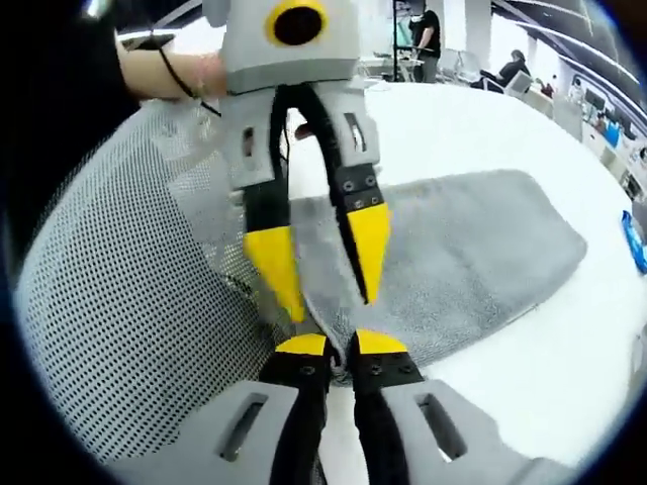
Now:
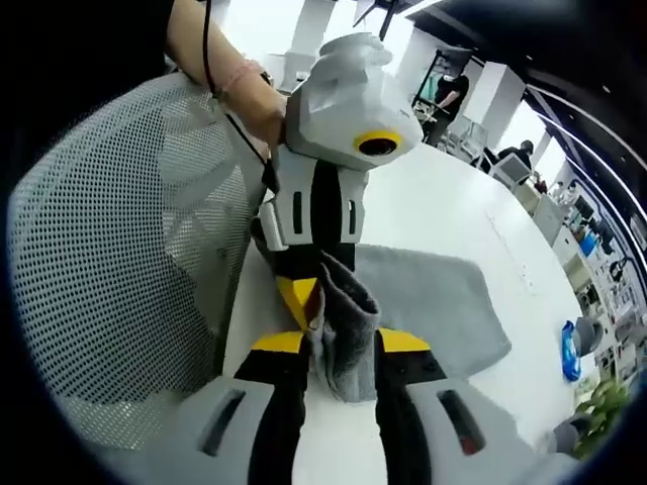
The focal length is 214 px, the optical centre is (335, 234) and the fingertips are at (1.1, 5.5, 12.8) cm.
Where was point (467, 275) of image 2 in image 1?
[518, 183]
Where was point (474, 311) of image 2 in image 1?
[537, 218]
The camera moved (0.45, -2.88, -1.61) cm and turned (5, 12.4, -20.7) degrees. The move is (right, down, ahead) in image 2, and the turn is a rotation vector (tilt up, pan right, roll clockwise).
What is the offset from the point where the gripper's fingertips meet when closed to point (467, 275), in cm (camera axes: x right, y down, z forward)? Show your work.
Match in image 1: (518, 183)
Lens distortion: too large to triangulate
Depth by eye ≈ 29.9 cm
Right of the camera ≈ 21.7 cm
Down from the camera ≈ 6.7 cm
Offset = (right, down, depth) - fingertips = (21.7, 6.7, 29.9) - (1.1, 5.5, 12.8) = (20.6, 1.2, 17.1) cm
Between the fingers? no
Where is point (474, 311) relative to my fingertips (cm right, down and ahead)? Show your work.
Match in image 1: (537, 218)
Lens distortion: too large to triangulate
Depth by eye ≈ 24.9 cm
Right of the camera ≈ 20.3 cm
Down from the camera ≈ 11.2 cm
Offset = (right, down, depth) - fingertips = (20.3, 11.2, 24.9) - (1.1, 5.5, 12.8) = (19.2, 5.7, 12.1) cm
Between the fingers? no
